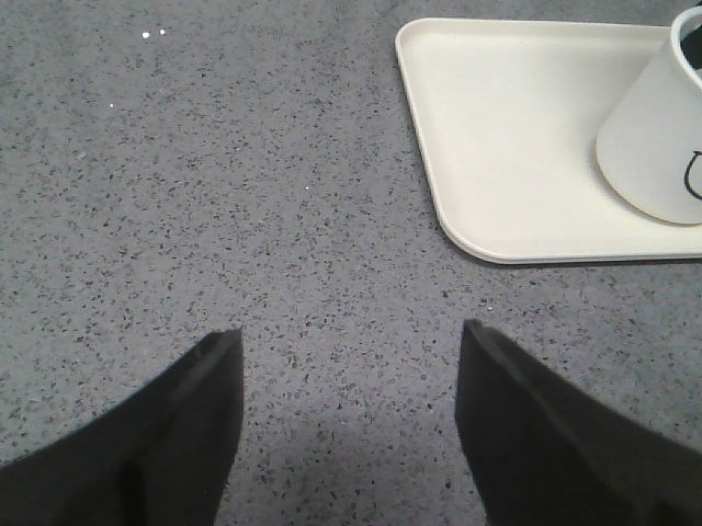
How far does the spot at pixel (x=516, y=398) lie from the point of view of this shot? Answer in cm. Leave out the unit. 9.0
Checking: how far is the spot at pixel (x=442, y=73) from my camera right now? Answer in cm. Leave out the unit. 38.7
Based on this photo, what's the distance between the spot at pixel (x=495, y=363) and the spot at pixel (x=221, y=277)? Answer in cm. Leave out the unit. 19.5
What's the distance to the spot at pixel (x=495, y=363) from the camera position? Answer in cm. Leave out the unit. 9.9
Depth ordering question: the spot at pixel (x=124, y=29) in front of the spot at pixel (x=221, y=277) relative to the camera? no
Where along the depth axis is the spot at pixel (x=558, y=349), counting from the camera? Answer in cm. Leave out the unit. 26.8
